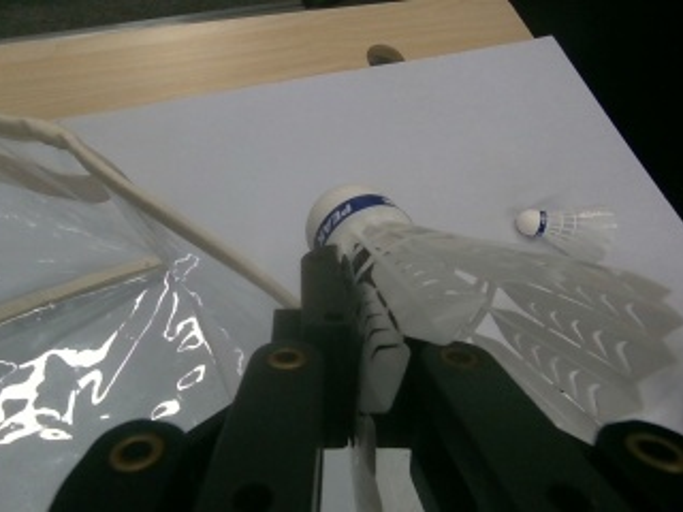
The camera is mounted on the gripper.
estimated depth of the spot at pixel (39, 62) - 0.380 metres
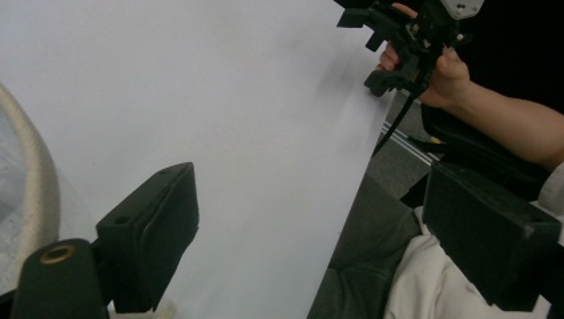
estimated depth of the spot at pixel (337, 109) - 0.425 metres
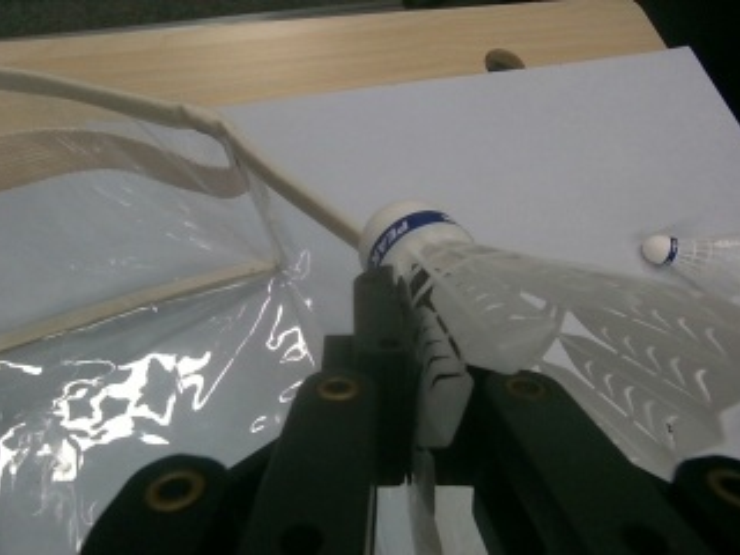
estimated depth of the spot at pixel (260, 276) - 0.357 metres
